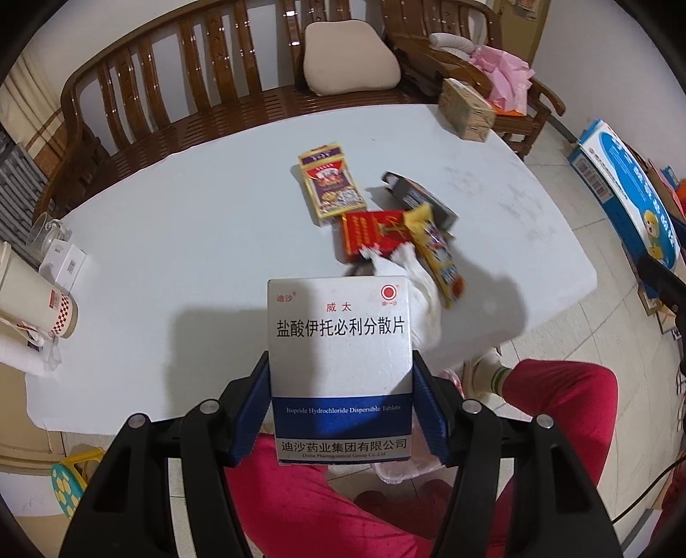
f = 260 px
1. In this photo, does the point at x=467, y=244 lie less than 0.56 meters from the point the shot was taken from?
Yes.
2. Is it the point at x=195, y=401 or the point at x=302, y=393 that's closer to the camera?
The point at x=302, y=393.
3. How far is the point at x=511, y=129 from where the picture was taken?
0.874 meters.
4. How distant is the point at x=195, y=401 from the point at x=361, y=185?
0.332 meters.
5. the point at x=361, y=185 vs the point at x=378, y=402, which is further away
The point at x=361, y=185.
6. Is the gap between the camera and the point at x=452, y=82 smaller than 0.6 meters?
Yes.
